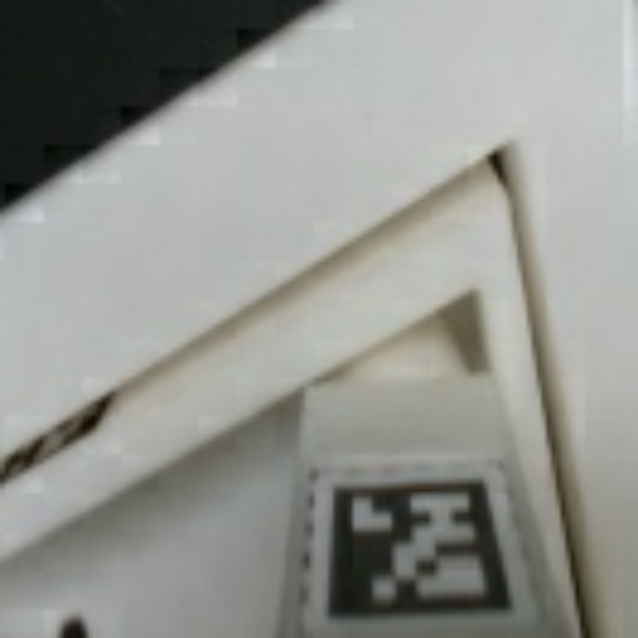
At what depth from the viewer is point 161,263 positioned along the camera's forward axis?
0.120 meters

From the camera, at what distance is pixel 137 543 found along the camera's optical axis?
158 millimetres

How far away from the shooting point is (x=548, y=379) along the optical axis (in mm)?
119

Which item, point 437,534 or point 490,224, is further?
point 490,224

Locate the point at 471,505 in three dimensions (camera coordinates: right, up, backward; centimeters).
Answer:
(1.9, -1.3, -9.6)

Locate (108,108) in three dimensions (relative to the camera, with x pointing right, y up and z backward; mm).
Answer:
(-40, 22, -146)

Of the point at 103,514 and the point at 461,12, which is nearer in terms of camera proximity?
the point at 461,12

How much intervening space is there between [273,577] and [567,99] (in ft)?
0.267

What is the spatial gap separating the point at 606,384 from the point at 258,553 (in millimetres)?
73

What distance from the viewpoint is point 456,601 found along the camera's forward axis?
0.083 metres

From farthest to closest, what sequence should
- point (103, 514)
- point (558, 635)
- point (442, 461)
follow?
point (103, 514)
point (442, 461)
point (558, 635)

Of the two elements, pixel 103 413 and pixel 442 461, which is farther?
pixel 103 413

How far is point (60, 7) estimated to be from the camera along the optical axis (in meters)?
0.144

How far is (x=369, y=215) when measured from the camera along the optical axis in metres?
0.116

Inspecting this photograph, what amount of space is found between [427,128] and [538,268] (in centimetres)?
2.1

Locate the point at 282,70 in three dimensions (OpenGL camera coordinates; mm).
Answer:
(-5, 21, -114)

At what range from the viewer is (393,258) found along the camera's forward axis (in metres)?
0.116

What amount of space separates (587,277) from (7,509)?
0.312ft

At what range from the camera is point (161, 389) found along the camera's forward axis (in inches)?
4.89

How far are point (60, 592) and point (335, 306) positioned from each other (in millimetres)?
78

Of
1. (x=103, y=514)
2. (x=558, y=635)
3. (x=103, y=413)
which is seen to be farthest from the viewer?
(x=103, y=514)

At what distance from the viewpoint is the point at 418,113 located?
0.113 meters
